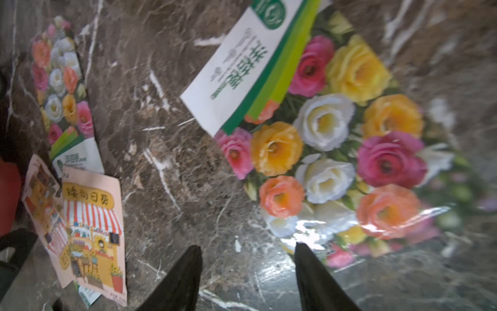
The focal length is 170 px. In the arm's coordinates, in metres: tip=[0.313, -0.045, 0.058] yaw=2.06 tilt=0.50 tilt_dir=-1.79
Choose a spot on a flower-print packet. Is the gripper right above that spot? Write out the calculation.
Flower-print packet: at (56, 69)
Spot straight below the gripper: (271, 213)
Offset right in the image ≈ -0.277 m
Offset up in the image ≈ 0.126 m
Image right, in the arm's axes = (cos(yaw), sin(yaw)) = (cos(2.06), sin(2.06)) = (-0.470, 0.883)
Image up, in the arm's axes = (-sin(yaw), cos(yaw)) = (-0.883, -0.470)
Move = offset right × image right + offset up × image up = -0.277 × (-0.470, 0.883) + 0.126 × (-0.883, -0.470) = (0.019, -0.304) m
New position = tip + move = (0.313, -0.045) + (0.019, -0.304) = (0.332, -0.349) m
Distance to move = √(0.019² + (-0.304)²) = 0.305 m
Lined up (within 0.02 m)? 0.305 ≥ 0.02, so no
